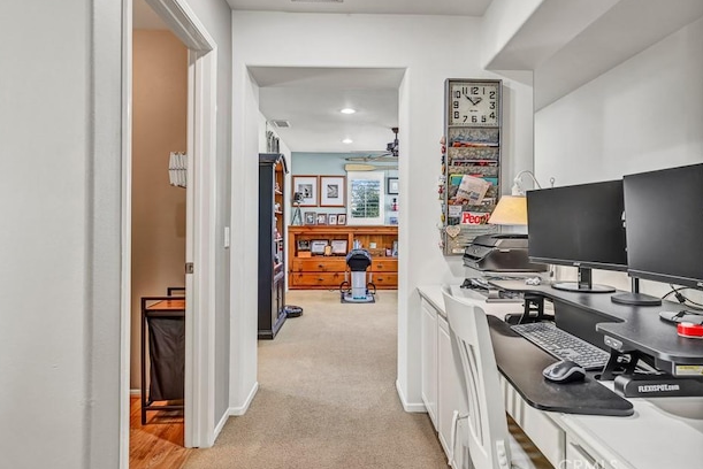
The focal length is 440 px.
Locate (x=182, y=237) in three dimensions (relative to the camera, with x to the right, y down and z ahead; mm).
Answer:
(-1192, 20, 3133)

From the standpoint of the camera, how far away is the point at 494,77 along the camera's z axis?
112 inches

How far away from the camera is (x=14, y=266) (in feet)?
4.02

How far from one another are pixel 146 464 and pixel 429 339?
5.23ft

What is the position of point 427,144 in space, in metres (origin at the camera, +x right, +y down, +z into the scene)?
(0.49, -0.58, 2.85)

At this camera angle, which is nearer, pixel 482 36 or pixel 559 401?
pixel 559 401

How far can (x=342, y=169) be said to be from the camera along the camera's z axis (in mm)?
8246

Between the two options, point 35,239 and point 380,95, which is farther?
point 380,95

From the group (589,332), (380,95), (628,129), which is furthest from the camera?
(380,95)

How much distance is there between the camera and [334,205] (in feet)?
27.0

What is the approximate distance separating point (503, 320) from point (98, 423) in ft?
5.05

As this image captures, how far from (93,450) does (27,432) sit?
0.58 feet

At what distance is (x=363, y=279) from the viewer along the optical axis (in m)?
6.83

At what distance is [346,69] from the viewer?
286 cm

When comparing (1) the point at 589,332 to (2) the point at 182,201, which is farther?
(2) the point at 182,201

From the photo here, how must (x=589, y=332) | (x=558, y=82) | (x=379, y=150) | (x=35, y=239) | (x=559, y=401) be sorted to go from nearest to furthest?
1. (x=559, y=401)
2. (x=35, y=239)
3. (x=589, y=332)
4. (x=558, y=82)
5. (x=379, y=150)

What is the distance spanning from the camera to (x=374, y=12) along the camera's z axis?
2.81 m

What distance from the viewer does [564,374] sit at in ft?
3.71

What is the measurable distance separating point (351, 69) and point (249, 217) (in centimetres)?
118

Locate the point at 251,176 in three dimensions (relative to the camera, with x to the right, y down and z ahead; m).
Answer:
(-0.68, -0.39, 3.00)

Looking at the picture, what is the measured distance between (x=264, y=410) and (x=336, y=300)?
3.98 meters

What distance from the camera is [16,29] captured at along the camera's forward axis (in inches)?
47.7

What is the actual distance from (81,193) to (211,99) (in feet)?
4.28
